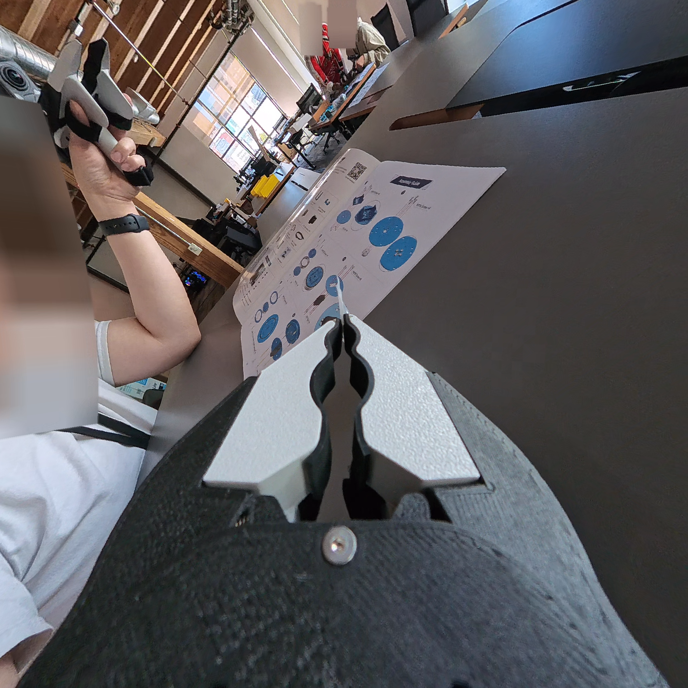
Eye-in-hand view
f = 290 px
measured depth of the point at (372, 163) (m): 0.364
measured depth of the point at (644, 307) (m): 0.106
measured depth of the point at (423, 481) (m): 0.064
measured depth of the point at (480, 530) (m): 0.056
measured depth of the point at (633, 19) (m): 0.183
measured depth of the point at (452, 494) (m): 0.062
